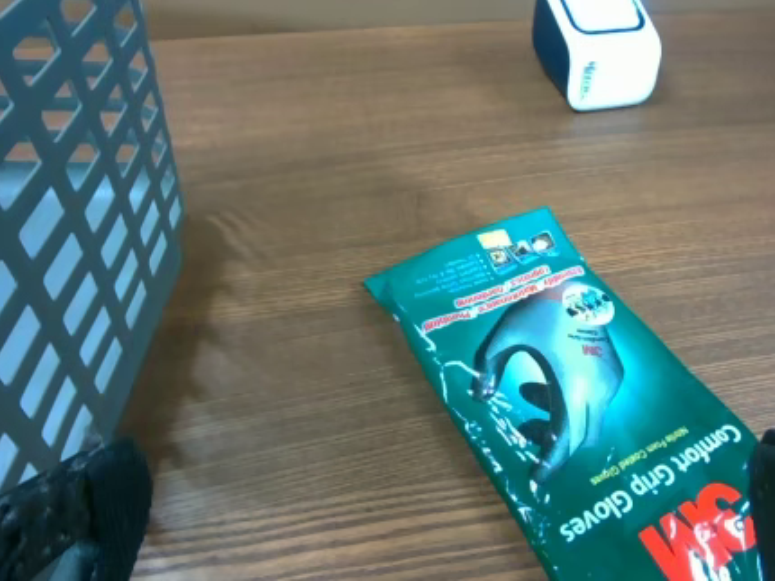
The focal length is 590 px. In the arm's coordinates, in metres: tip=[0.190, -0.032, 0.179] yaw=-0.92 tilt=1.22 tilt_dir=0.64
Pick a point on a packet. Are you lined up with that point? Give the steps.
Packet: pixel (613, 448)
Going straight down, the gripper lands: below the picture
Gap right in the picture ~ 0.086 m
Gap up in the picture ~ 0.090 m
Picture right, in the arm's axes = (cos(yaw), sin(yaw)) = (cos(-0.92), sin(-0.92)) = (0.606, -0.796)
Picture up, in the arm's axes = (-sin(yaw), cos(yaw)) = (0.796, 0.606)
Move = gap right * picture right + gap up * picture up = 0.086 * (0.606, -0.796) + 0.090 * (0.796, 0.606) = (0.124, -0.014) m
New position = tip + move = (0.190, -0.032) + (0.124, -0.014) = (0.314, -0.046) m
Length of the move = sqrt(0.124**2 + (-0.014)**2) = 0.125 m
Lined up (within 0.02 m)? 0.125 >= 0.02, so no
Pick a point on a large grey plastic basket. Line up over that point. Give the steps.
Large grey plastic basket: pixel (27, 201)
Going straight down, the gripper lands: below the picture
Gap right in the picture ~ -0.140 m
Gap up in the picture ~ 0.104 m
Picture right, in the arm's axes = (cos(yaw), sin(yaw)) = (cos(-0.92), sin(-0.92)) = (0.606, -0.796)
Picture up, in the arm's axes = (-sin(yaw), cos(yaw)) = (0.796, 0.606)
Move = gap right * picture right + gap up * picture up = -0.140 * (0.606, -0.796) + 0.104 * (0.796, 0.606) = (-0.002, 0.174) m
New position = tip + move = (0.190, -0.032) + (-0.002, 0.174) = (0.188, 0.142) m
Length of the move = sqrt((-0.002)**2 + 0.174**2) = 0.174 m
Lined up before moving (within 0.02 m)? 0.174 >= 0.02, so no
